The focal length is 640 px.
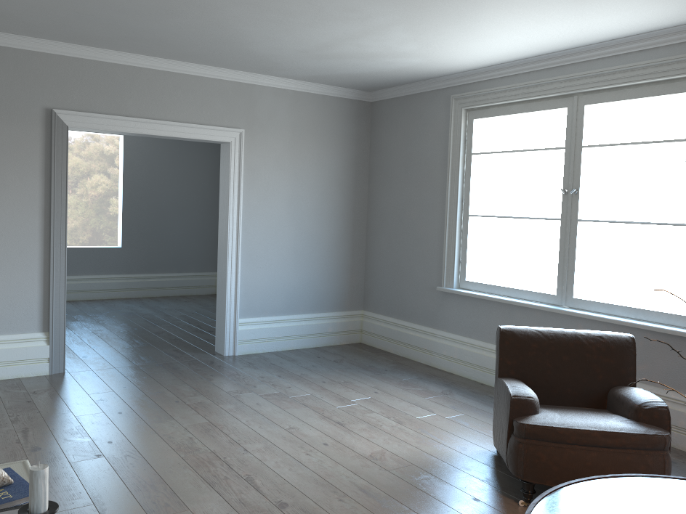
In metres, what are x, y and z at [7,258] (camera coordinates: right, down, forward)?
(-2.70, 0.01, 5.14)

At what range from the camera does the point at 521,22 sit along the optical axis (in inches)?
166

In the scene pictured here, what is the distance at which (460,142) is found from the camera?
232 inches

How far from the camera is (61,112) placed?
5.23 metres

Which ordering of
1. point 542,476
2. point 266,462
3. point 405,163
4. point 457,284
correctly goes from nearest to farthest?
point 542,476 < point 266,462 < point 457,284 < point 405,163

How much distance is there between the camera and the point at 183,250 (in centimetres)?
1014

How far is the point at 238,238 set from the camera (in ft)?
20.4

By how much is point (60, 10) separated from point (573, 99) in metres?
3.76

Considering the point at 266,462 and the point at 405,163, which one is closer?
the point at 266,462

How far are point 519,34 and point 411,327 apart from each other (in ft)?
10.0

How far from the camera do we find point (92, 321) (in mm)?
7754

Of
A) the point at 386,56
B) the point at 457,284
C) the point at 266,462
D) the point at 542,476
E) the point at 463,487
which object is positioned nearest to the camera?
the point at 542,476

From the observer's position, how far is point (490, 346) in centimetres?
562

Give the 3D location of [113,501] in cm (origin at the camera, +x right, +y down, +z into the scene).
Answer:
(-113, 120, 318)

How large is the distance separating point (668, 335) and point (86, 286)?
7729mm

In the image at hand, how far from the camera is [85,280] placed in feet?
30.6

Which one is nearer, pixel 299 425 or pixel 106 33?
pixel 299 425

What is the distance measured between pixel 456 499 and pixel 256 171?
3.89 m

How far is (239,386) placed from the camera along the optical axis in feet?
17.2

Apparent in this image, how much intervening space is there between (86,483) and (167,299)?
6.50m

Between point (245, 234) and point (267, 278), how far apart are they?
0.51 m

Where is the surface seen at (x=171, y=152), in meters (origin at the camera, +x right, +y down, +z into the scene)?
(-2.66, -1.62, 9.90)

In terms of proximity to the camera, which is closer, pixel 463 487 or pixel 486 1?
pixel 463 487
